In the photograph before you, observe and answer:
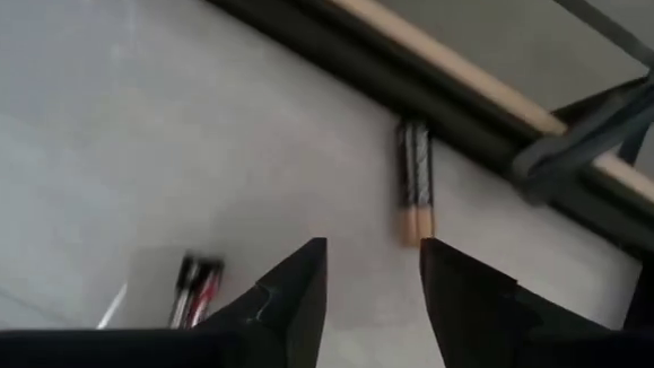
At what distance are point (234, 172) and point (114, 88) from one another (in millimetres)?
54

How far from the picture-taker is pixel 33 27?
13.7cm

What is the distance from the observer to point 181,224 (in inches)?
5.38

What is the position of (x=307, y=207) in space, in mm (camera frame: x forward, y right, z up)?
(145, -7, -9)

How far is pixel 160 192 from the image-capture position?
137 millimetres

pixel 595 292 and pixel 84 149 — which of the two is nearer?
pixel 84 149

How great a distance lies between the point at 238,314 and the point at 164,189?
0.090 metres

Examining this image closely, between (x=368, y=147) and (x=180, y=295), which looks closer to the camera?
(x=180, y=295)

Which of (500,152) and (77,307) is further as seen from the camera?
(500,152)

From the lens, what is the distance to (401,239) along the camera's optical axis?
149mm

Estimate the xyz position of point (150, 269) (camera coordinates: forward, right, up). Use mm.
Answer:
(133, -64, -31)

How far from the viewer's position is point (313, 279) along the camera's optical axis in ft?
0.257

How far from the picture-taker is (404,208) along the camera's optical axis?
0.486 ft

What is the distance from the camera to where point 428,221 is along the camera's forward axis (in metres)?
0.146

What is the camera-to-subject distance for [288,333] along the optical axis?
0.060 meters

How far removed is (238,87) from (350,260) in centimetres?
8.1

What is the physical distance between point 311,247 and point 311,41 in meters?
0.087

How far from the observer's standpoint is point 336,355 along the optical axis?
0.458 ft

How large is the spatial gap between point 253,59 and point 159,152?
0.170ft

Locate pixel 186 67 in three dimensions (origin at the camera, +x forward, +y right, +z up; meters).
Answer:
(0.144, -0.054, 0.045)

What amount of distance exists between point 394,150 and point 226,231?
0.246 ft
